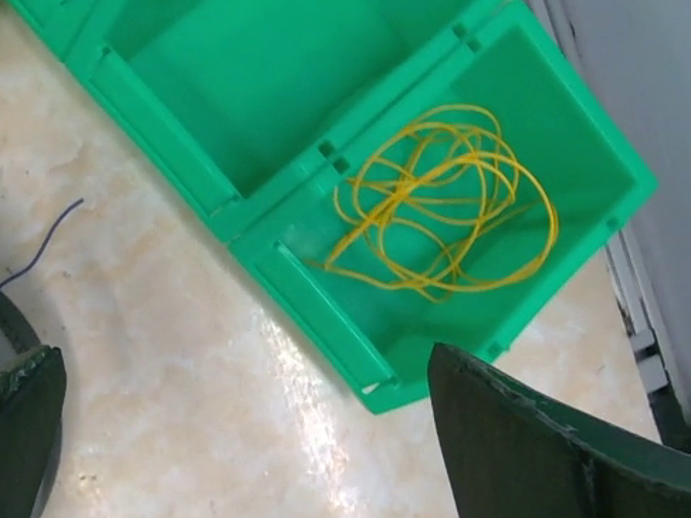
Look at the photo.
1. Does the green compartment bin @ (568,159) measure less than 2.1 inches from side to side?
No
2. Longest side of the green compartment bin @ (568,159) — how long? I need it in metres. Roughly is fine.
Somewhere around 0.18 metres.
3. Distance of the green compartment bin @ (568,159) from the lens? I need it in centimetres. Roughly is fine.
Around 32 centimetres.
